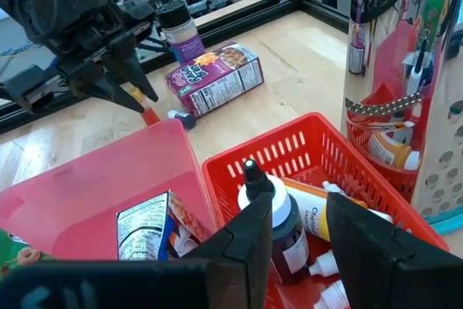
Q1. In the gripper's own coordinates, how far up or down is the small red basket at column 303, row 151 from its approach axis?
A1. Down 3.1cm.

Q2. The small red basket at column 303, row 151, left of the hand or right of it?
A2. Right.

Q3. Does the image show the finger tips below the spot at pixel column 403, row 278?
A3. No.

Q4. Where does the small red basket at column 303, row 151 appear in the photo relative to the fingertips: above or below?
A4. Above.

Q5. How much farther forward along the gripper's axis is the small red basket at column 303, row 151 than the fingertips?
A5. Approx. 14.5cm.

